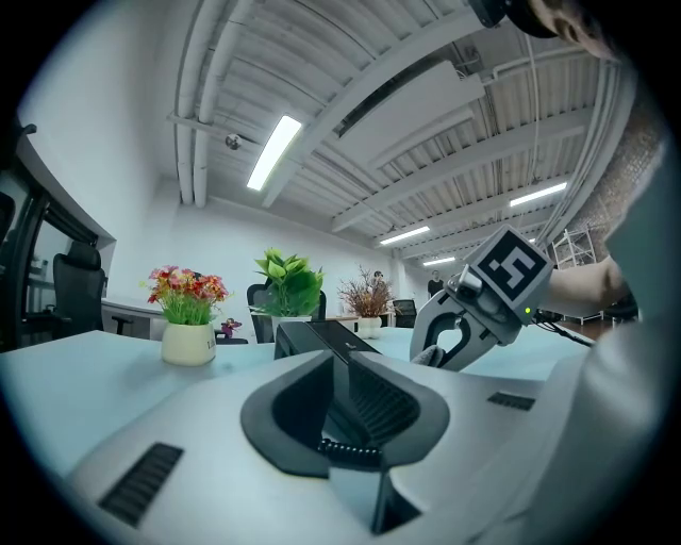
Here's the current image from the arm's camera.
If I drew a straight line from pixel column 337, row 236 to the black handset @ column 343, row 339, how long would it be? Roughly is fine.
roughly 4.3 m
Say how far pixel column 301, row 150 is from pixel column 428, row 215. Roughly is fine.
roughly 3.7 m
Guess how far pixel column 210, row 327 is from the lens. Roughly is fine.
roughly 0.3 m
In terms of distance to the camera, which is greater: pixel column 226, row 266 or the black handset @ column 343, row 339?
pixel column 226, row 266
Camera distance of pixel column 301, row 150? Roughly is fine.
roughly 2.0 m
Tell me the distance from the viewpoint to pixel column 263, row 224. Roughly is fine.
roughly 3.2 m
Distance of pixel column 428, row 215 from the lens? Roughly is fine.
roughly 4.1 m
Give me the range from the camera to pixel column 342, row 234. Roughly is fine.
roughly 4.5 m
